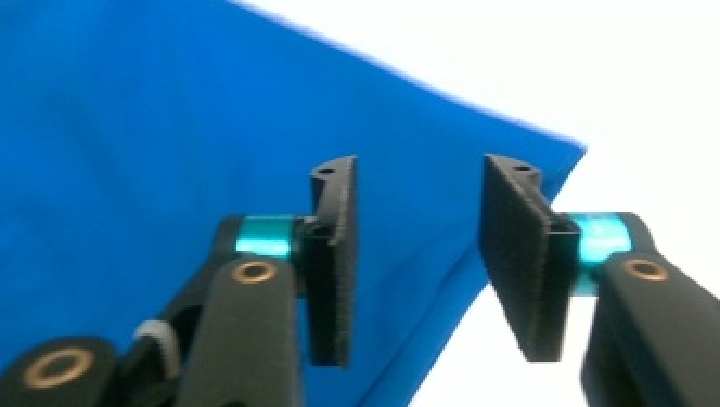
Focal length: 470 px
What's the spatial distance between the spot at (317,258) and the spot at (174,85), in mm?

199 mm

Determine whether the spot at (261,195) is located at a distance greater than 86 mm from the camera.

yes

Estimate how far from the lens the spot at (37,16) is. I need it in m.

0.282 m

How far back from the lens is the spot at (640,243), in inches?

3.1 in

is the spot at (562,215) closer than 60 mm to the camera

no

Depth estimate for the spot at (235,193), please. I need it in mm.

202 mm

